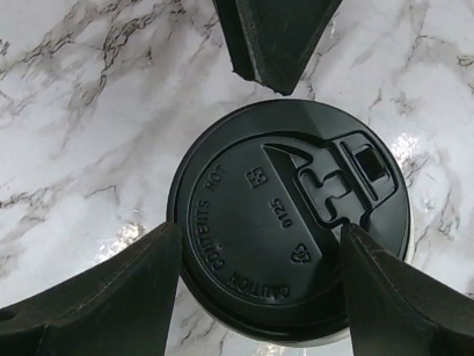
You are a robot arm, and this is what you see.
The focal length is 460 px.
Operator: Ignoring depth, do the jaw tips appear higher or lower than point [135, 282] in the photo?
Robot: higher
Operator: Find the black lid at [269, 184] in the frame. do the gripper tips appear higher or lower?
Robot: lower
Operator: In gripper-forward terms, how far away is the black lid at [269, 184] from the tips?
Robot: 1.8 cm
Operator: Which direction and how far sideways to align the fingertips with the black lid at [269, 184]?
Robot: right: 0.3 cm
